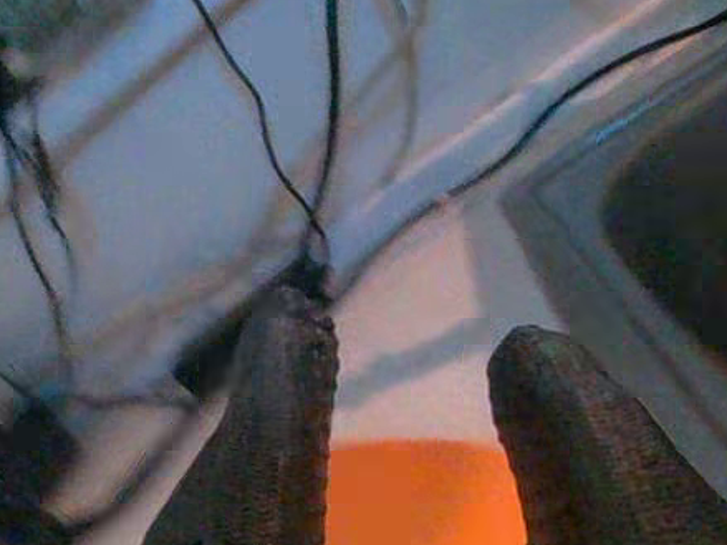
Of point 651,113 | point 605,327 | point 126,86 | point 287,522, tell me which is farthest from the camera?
point 126,86

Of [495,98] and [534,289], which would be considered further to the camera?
[495,98]

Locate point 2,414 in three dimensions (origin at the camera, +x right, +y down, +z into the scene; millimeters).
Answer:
(-282, 112, 504)

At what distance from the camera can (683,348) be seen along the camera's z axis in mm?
211

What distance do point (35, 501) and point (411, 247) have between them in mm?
337

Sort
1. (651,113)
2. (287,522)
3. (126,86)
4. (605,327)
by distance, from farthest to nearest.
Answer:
(126,86), (651,113), (605,327), (287,522)

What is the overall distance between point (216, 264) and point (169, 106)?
123mm

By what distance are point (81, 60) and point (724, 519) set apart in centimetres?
48.2

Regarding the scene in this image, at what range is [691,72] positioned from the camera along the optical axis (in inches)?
15.93

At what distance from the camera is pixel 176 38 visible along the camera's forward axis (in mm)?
457

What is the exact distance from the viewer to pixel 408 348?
0.34 metres

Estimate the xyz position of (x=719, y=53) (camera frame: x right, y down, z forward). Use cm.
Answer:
(21.4, -13.1, 40.2)

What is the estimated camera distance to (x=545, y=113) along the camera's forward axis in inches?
18.65

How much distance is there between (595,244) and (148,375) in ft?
1.27

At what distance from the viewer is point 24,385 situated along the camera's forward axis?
0.55m

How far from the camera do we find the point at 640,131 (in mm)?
385

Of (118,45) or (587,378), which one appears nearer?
(587,378)

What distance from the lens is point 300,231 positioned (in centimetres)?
50.6

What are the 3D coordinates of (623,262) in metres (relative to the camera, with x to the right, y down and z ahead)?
(0.112, -0.004, 0.284)

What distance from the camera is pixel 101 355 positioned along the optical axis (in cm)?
54.9

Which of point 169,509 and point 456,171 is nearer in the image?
point 169,509

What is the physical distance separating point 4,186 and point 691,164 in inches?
18.37

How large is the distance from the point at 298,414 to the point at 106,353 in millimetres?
520
